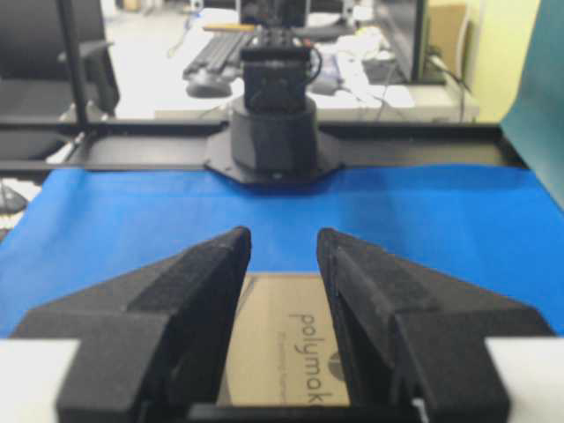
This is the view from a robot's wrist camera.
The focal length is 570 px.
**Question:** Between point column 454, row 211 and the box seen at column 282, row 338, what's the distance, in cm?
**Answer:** 21.7

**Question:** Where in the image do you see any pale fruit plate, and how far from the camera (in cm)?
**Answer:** not in this picture

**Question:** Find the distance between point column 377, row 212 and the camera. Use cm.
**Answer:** 49.2

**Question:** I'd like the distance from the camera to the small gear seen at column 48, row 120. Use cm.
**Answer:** no small gear in this image

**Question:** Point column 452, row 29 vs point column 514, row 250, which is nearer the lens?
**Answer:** point column 514, row 250

